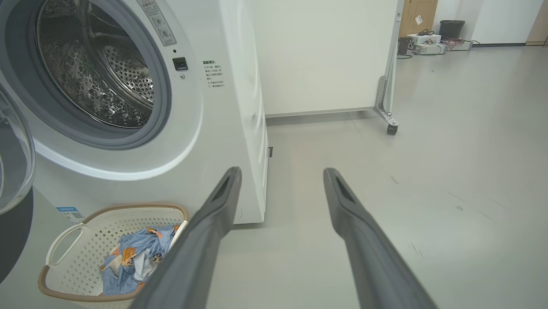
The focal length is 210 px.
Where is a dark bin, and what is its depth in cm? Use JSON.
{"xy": [451, 26], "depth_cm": 229.4}
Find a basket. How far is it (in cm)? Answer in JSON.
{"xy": [69, 279], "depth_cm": 42.8}
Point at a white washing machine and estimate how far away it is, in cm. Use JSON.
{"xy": [130, 80], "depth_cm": 64.2}
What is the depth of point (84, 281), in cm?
45.9
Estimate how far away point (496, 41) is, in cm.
217.3
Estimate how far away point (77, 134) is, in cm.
42.6
